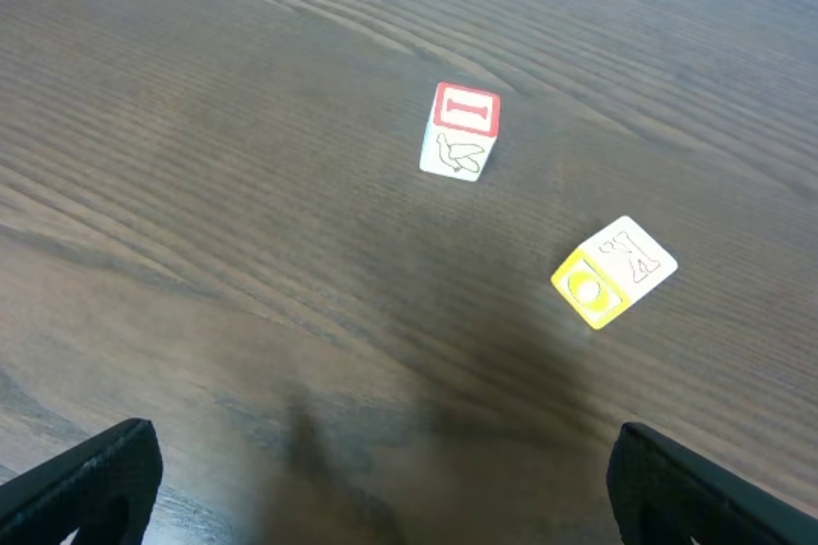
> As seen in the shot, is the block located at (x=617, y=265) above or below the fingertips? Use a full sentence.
In the shot, the block located at (x=617, y=265) is above the fingertips.
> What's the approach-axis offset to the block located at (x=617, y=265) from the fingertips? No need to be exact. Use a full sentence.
Only counting the approach direction, the block located at (x=617, y=265) is forward of the fingertip plane by 4 inches.
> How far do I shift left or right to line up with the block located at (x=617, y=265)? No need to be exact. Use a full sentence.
Centering the tool tip on the block located at (x=617, y=265) calls for a sideways translation of 4 inches to the right.
